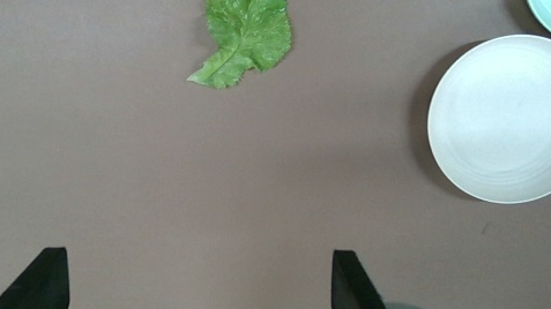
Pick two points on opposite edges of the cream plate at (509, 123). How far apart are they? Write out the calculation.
True size ≈ 22.2 cm
Opposite edges: (510, 36), (510, 202)
Size in pixels = 202 - 36 = 166 px
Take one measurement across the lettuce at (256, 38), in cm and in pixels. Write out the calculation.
True size ≈ 11.3 cm
Opposite edges: (208, 27), (290, 46)
Size in pixels = sqrt((290 - 208)^2 + (46 - 27)^2) = 84 px
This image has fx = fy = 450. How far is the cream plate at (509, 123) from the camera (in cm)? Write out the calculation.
Depth = focal length * true size / size in pixels = 450 * 22.2 / 166 = 60.2 cm
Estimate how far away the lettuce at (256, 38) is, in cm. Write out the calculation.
Depth = focal length * true size / size in pixels = 450 * 11.3 / 84 = 60.5 cm
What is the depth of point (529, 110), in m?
0.60
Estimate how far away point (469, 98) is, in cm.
60.2
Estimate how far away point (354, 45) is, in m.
0.61
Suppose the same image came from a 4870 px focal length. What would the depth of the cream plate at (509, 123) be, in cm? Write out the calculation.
Depth = focal length * true size / size in pixels = 4870 * 22.2 / 166 = 651.3 cm
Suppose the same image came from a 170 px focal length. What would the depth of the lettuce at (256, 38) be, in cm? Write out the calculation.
Depth = focal length * true size / size in pixels = 170 * 11.3 / 84 = 22.9 cm
